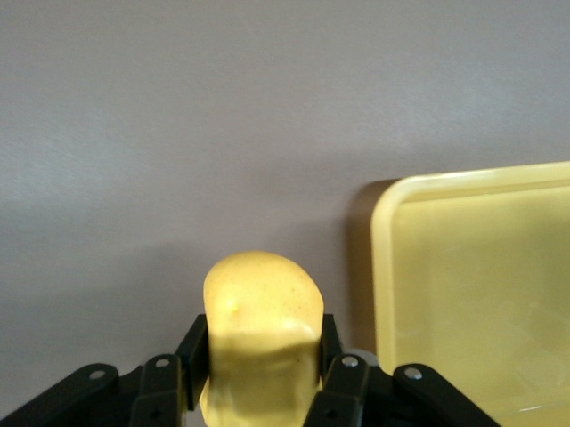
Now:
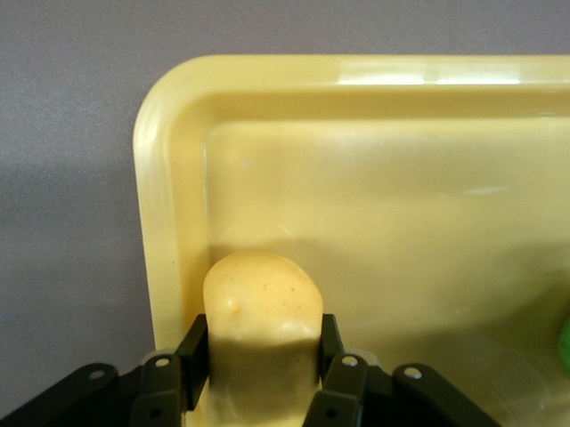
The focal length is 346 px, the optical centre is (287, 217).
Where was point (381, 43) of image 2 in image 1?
[482, 153]
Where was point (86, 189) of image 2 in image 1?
[312, 253]
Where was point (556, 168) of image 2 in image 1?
out of view
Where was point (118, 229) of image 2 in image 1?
[329, 277]
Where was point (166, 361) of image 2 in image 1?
on the gripper
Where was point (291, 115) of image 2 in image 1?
[433, 199]
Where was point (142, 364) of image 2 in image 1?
on the gripper
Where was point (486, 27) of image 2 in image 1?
[541, 140]
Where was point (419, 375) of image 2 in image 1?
on the gripper
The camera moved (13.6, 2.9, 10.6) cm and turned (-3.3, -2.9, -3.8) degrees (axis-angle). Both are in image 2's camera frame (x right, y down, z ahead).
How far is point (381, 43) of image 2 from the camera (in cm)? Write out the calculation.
Same point in image 1: (482, 153)
Lens distortion: small
Corrected for the turn = (482, 153) rotated by (3.3, 2.9, 3.8) degrees = (513, 144)
Disparity in x = 513 − 381 = 132 px
Pixels from centre = 513 − 287 = 226 px
Depth = (focal length × move right − pixels from centre × move ahead) / disparity = (346 × 13.6 − 226 × 10.6) / 132 = (4705.6 − 2395.6) / 132 = 2310 / 132 = 17.5 cm
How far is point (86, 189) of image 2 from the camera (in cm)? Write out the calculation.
Same point in image 1: (312, 253)
Lens distortion: small
Corrected for the turn = (312, 253) rotated by (3.3, 2.9, 3.8) degrees = (328, 235)
Disparity in x = 328 − 86 = 242 px
Pixels from centre = 328 − 287 = 41 px
Depth = (focal length × move right − pixels from centre × move ahead) / disparity = (346 × 13.6 − 41 × 10.6) / 242 = (4705.6 − 434.6) / 242 = 4271 / 242 = 17.6 cm
